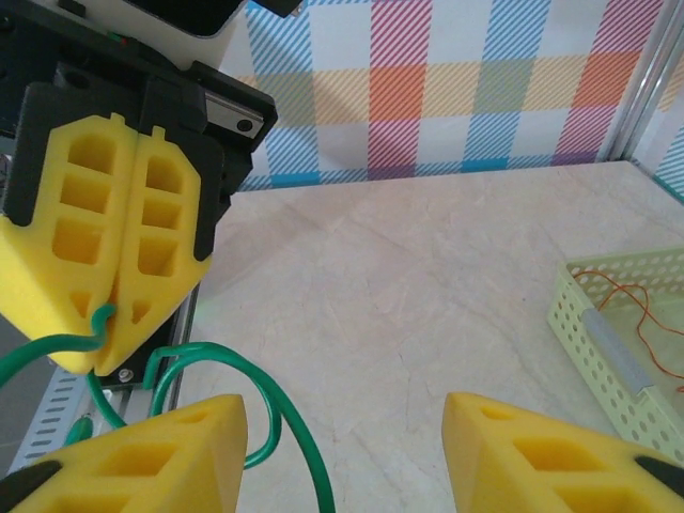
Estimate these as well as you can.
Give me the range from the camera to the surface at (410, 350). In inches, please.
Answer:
17.6 inches.
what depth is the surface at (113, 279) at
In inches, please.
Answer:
4.1 inches.
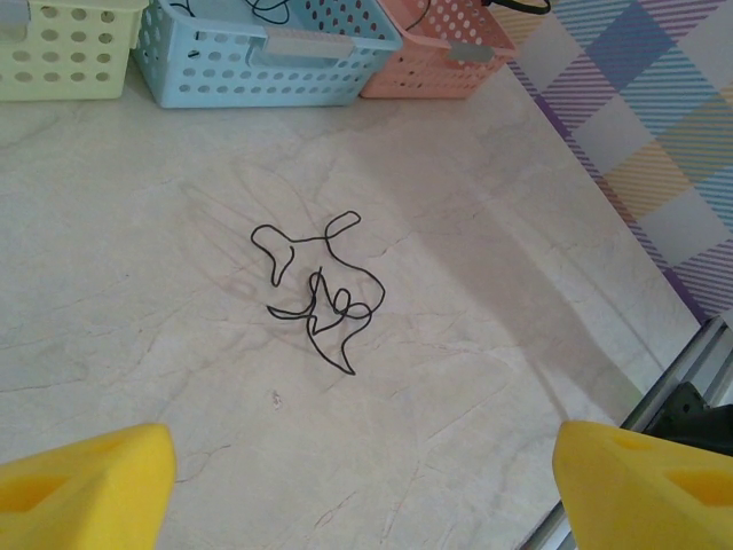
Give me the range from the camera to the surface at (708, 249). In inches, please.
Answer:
25.2 inches.
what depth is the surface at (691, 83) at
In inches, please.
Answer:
24.0 inches.
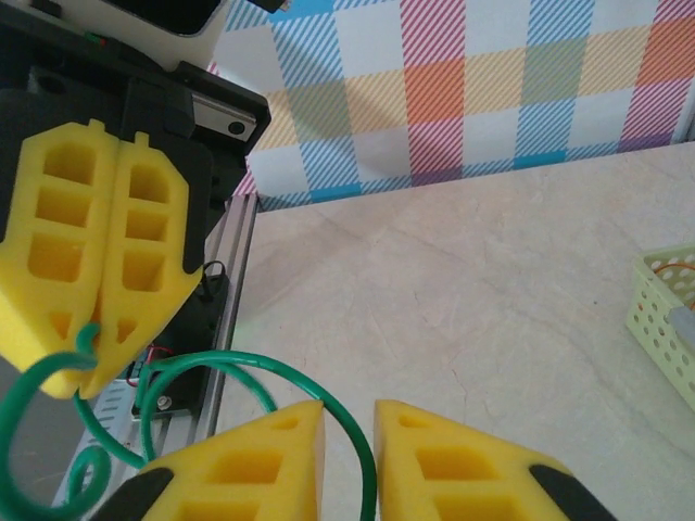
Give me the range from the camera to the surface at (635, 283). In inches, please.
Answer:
14.8 inches.
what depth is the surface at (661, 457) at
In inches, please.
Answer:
12.5 inches.
